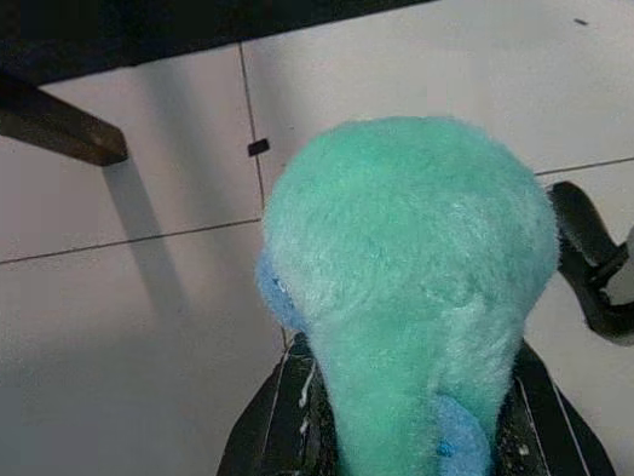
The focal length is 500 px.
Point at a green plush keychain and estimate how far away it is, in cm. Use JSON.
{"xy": [409, 313], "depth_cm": 6.9}
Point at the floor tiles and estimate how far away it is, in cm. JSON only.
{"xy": [102, 326], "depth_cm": 63.9}
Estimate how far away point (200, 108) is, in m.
0.631
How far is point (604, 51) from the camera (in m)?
0.588
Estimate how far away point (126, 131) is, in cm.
64.2
